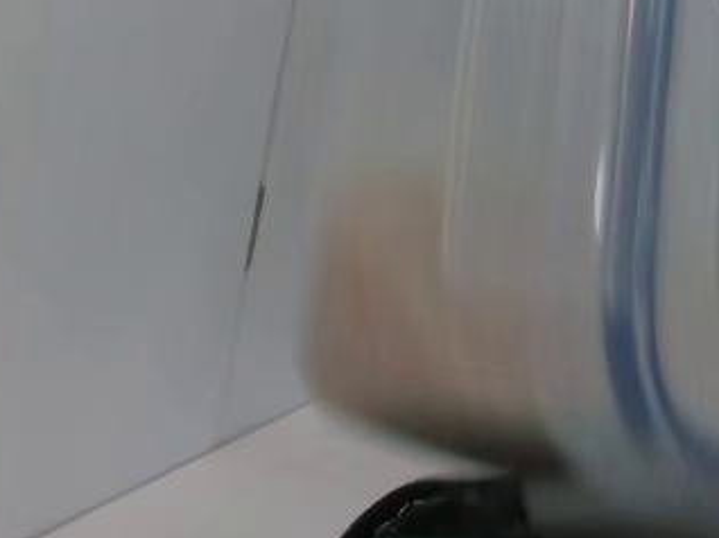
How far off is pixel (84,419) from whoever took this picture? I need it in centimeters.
61.5 cm
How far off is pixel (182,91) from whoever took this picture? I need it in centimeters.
60.1 cm
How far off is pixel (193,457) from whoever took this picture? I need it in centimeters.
72.2 cm
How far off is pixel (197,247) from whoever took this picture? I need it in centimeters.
65.5 cm
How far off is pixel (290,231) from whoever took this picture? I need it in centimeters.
73.5 cm
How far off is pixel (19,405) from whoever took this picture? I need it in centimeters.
56.8 cm
